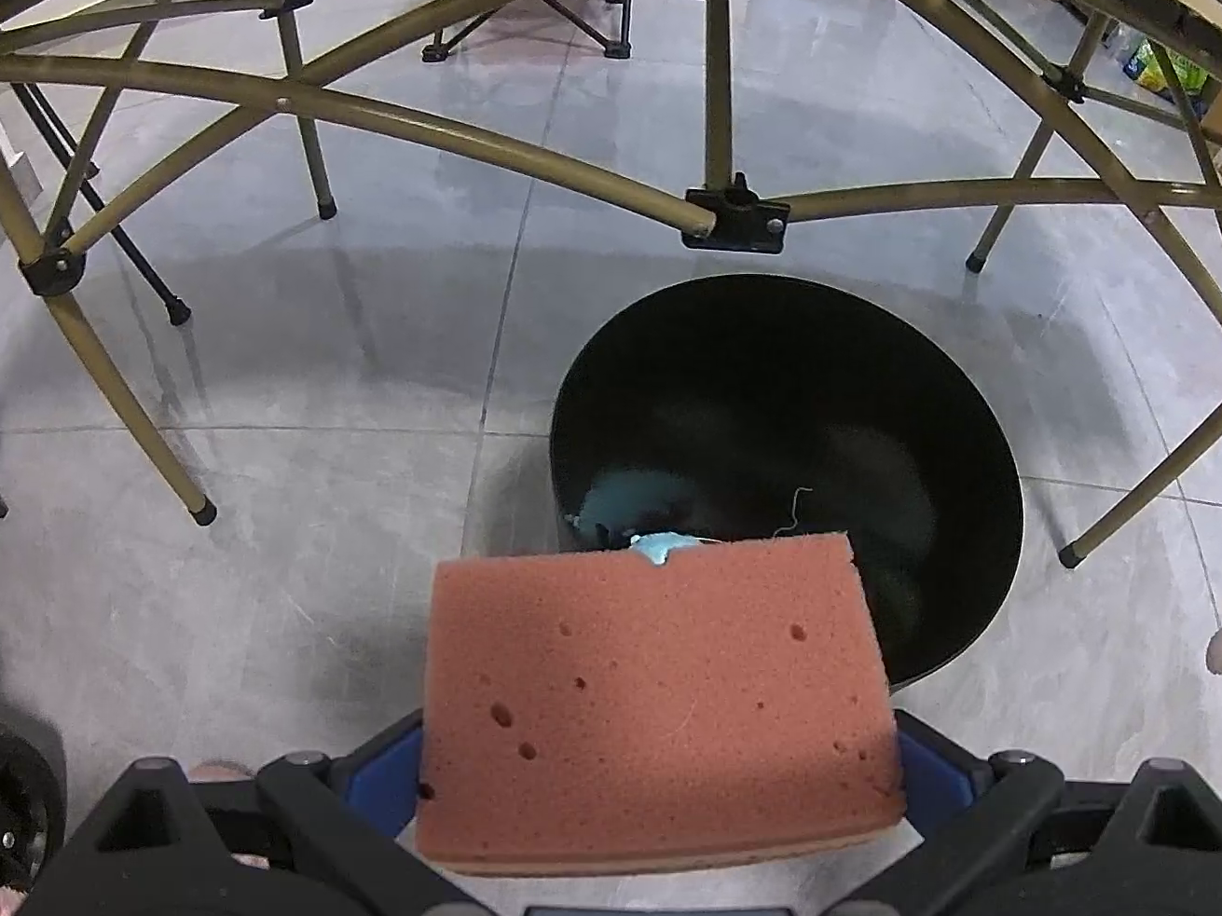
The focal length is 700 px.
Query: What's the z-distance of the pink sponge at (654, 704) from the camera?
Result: That's 13.4 cm.
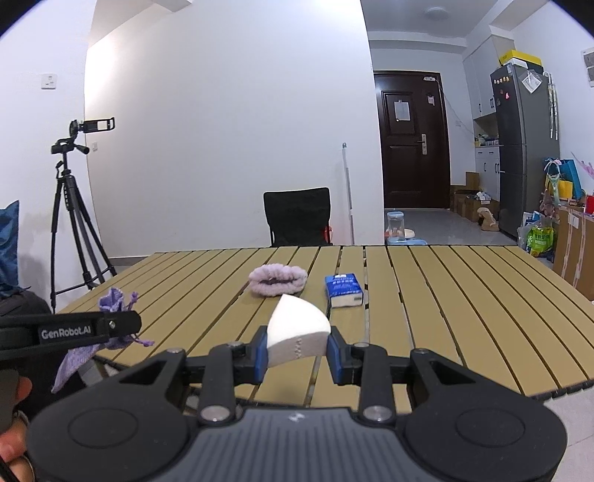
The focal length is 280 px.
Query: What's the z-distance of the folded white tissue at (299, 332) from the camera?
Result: That's 13.1 cm.
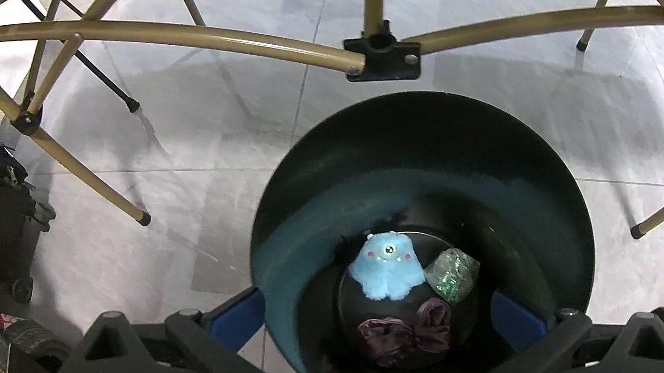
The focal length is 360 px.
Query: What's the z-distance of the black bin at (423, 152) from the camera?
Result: That's 30.6 cm.
